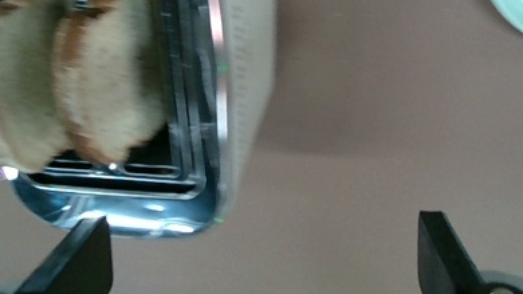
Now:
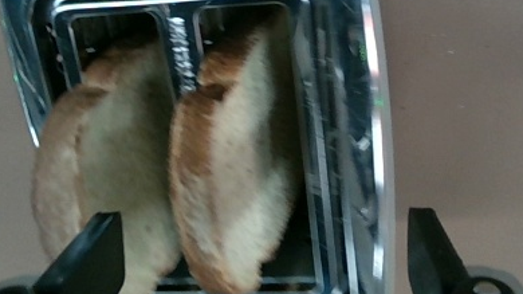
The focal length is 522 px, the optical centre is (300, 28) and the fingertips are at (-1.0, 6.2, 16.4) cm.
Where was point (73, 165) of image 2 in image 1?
out of view
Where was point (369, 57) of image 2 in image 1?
out of view
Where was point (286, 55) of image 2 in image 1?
out of view
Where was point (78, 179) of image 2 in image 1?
out of view
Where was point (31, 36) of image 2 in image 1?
out of view
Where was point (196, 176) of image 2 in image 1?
[69, 67]
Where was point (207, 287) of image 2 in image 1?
[79, 153]
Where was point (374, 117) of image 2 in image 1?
[215, 45]
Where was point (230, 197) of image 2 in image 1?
[101, 89]
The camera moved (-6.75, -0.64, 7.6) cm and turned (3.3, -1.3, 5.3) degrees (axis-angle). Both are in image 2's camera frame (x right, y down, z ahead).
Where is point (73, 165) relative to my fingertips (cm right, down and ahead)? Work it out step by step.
Same point in image 1: out of view, so can't triangulate
Estimated depth: about 17.8 cm
Right of the camera = (x - centre x) * depth / focal length = (73 - 300) * 17.8 / 522 = -7.7 cm
Down from the camera = (y - centre y) * depth / focal length = (165 - 28) * 17.8 / 522 = 4.7 cm
From the fingertips = (right, down, depth) - fingertips = (-7.7, 4.7, 17.8) - (-1.0, 6.2, 16.4) = (-6.7, -1.5, 1.4) cm
Between the fingers? no
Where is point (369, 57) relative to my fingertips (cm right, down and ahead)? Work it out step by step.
Same point in image 1: out of view, so can't triangulate
Estimated depth: about 19.8 cm
Right of the camera = (x - centre x) * depth / focal length = (369 - 300) * 19.8 / 522 = 2.6 cm
Down from the camera = (y - centre y) * depth / focal length = (57 - 28) * 19.8 / 522 = 1.1 cm
From the fingertips = (right, down, depth) - fingertips = (2.6, 1.1, 19.8) - (-1.0, 6.2, 16.4) = (3.6, -5.1, 3.4) cm
Between the fingers? no
